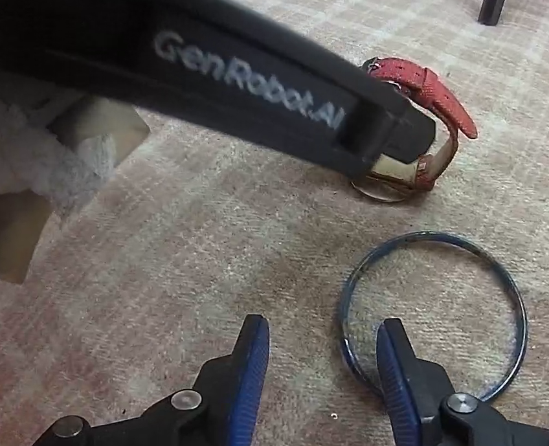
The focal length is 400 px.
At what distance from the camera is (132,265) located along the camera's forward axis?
162 millimetres

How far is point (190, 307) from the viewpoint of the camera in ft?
0.48

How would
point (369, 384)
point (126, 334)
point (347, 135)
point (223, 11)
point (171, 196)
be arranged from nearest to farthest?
point (223, 11) → point (347, 135) → point (369, 384) → point (126, 334) → point (171, 196)

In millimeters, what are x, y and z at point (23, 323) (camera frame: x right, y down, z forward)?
(-118, 46, 155)

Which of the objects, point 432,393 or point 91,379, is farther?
point 91,379

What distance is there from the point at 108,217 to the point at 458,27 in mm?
255

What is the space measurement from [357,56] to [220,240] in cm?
14.3

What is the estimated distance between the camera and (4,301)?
0.540ft

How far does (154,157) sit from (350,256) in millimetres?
113

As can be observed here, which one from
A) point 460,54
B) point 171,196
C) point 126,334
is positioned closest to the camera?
point 126,334

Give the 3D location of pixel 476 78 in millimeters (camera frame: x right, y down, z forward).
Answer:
(117, -86, 202)

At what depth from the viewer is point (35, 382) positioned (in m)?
0.14

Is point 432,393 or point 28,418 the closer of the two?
point 432,393

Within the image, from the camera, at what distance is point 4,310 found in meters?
0.16

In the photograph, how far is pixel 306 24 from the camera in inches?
9.97

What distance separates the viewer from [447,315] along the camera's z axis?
0.428ft

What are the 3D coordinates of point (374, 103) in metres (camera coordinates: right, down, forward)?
(0.017, -0.021, 0.067)

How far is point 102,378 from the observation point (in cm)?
13.7

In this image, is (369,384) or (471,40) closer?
(369,384)

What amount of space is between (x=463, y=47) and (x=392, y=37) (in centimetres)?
4.8

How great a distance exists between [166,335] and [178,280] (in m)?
0.02

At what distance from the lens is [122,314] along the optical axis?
15.0 cm

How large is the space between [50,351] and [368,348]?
13.0cm
